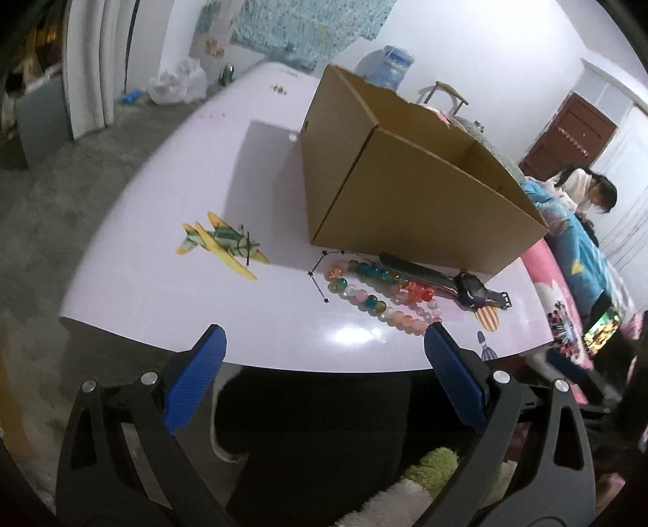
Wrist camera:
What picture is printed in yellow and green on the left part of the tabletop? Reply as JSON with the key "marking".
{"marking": "airplane"}
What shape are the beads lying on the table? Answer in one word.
Round
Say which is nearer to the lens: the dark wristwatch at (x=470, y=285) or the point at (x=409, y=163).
The point at (x=409, y=163).
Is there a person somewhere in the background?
Yes, a person with dark hair is on the right side in the background.
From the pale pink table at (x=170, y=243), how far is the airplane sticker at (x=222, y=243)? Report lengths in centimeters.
4.1 centimeters.
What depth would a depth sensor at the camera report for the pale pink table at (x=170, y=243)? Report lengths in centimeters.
15.6 centimeters.
